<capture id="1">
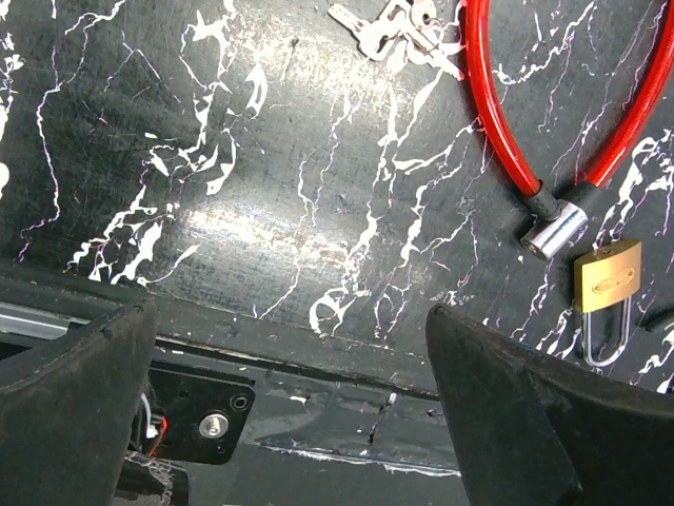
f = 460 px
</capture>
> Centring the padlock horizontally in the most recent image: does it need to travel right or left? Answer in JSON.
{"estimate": "left"}
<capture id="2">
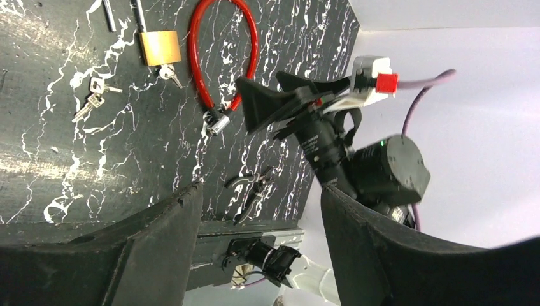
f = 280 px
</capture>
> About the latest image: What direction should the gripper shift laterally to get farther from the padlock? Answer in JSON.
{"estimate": "right"}
